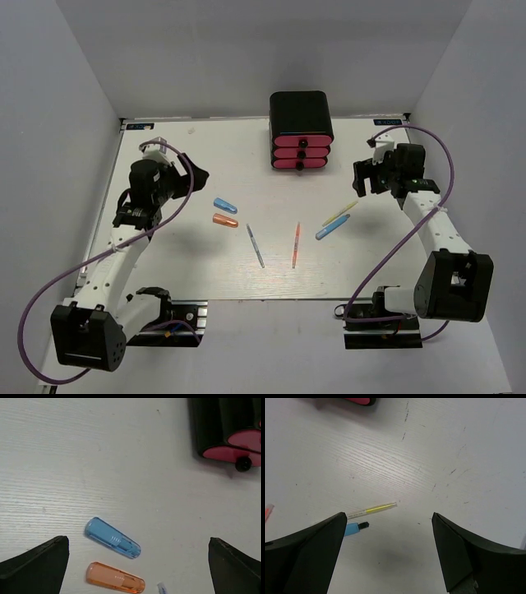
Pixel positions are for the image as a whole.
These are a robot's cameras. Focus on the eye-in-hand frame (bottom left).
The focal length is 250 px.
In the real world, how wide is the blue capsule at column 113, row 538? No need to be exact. About 3 centimeters
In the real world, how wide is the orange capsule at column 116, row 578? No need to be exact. About 3 centimeters
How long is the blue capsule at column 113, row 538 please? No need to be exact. About 9 centimeters
